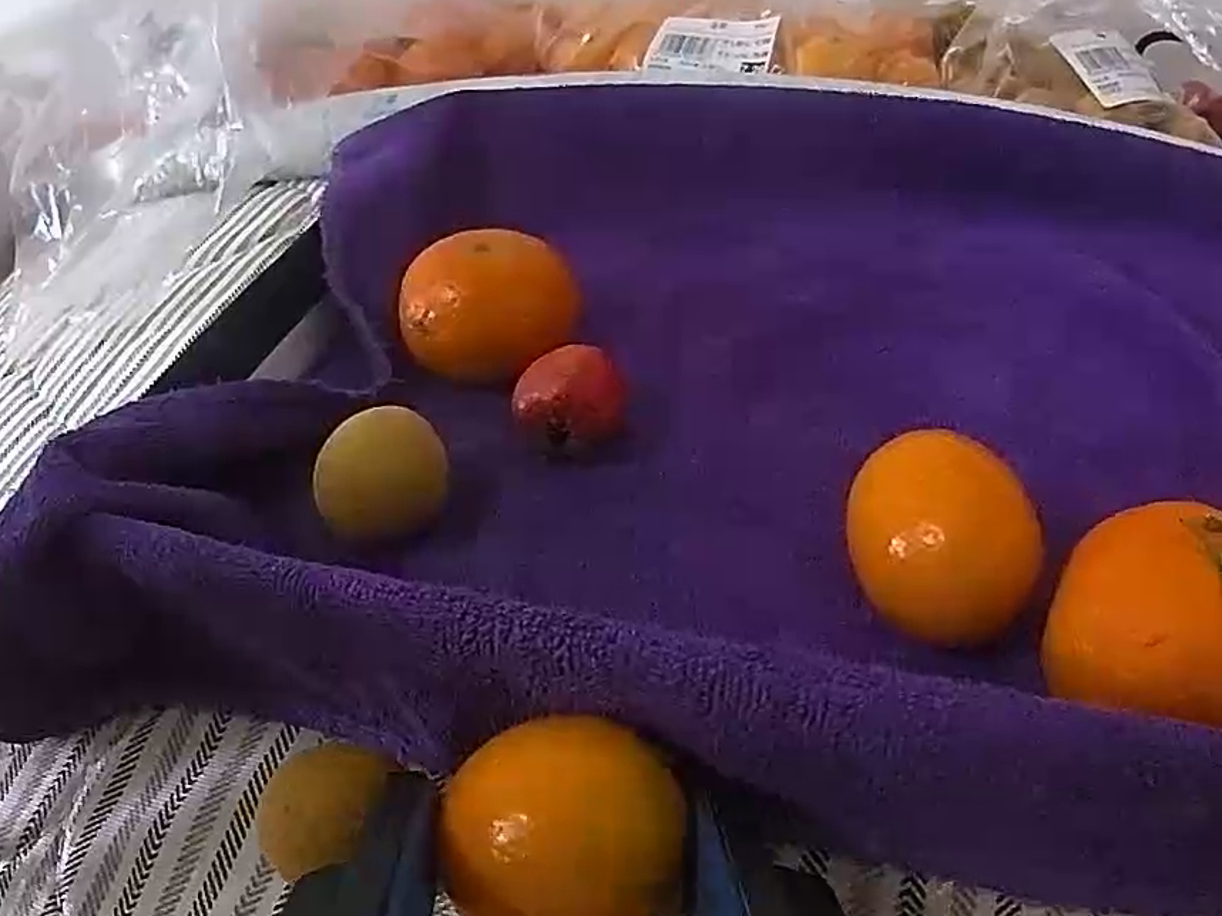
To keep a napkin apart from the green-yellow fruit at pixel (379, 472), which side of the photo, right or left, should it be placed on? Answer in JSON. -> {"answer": "right"}
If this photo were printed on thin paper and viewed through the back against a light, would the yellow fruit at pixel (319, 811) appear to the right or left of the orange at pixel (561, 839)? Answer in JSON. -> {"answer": "right"}
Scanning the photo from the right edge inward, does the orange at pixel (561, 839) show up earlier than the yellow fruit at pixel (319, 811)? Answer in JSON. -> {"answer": "yes"}
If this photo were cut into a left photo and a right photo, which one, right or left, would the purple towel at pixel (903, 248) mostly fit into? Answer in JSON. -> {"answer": "right"}
